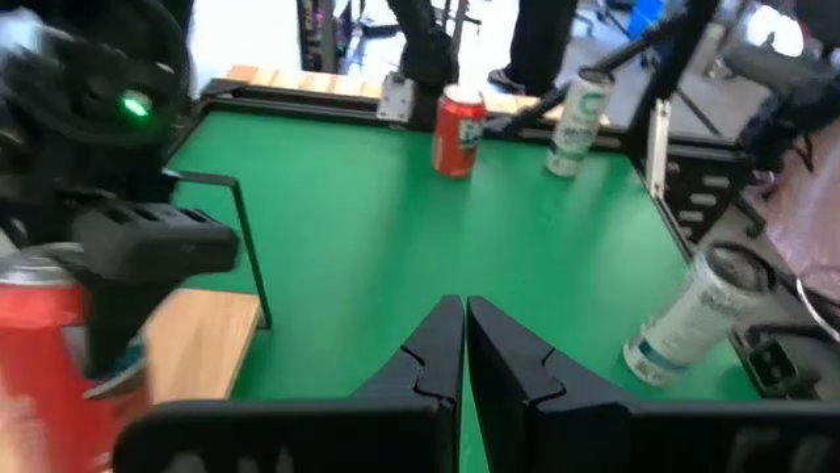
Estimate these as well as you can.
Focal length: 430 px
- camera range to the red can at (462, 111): 561 mm.
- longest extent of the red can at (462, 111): 125 mm.
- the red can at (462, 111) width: 64 mm.
